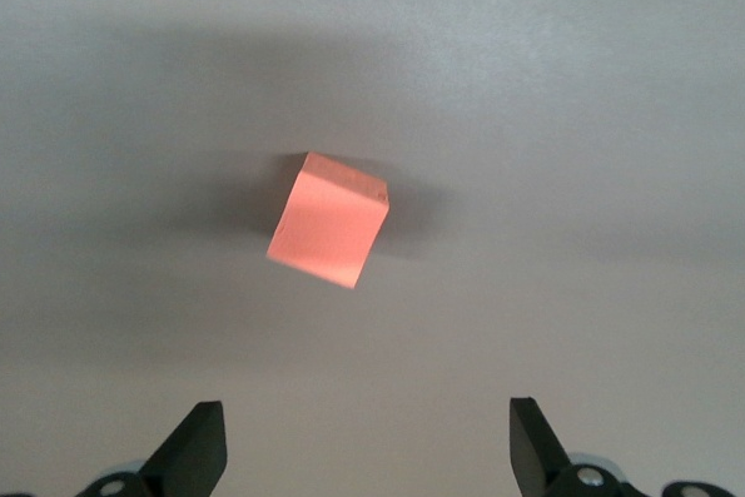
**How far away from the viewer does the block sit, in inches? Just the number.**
12.0

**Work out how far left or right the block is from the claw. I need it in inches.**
1.2 left

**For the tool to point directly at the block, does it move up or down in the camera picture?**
up

